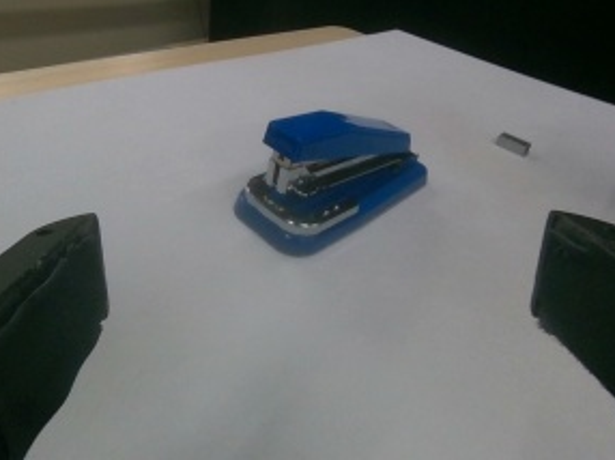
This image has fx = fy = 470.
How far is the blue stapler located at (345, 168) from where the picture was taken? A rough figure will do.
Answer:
27 cm.
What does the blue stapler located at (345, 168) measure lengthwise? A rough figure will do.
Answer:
11 cm.
